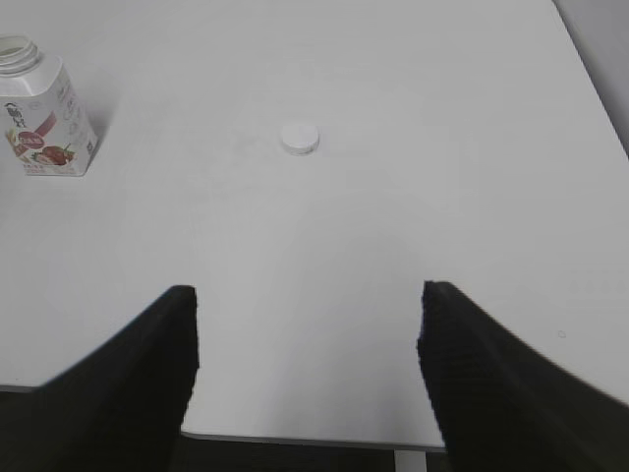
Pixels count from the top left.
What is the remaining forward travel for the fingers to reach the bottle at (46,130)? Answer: 31.2 centimeters more.
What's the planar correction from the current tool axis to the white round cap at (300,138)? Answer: The gripper should go 0.5 centimeters left and 5.4 centimeters down.
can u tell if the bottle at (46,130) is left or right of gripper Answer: Left, I think.
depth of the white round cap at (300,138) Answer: 48.5 centimeters from the camera.
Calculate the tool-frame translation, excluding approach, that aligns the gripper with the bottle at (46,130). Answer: To center the bottle at (46,130) on the tool axis, the gripper moves 21.9 centimeters left and 2.9 centimeters down.
